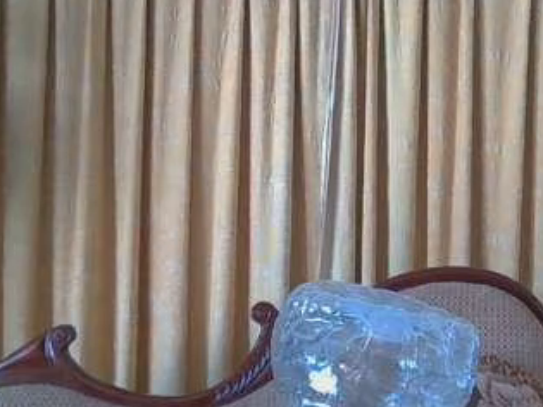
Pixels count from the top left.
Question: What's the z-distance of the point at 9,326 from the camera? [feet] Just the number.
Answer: 8.0

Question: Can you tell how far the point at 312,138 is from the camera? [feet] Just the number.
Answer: 7.8

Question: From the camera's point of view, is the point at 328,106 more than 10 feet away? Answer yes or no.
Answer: no

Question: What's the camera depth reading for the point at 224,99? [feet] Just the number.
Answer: 8.0

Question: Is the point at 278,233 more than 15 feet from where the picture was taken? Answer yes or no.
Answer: no

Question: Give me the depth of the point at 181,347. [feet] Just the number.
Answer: 7.7

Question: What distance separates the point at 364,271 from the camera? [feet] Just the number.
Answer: 7.6

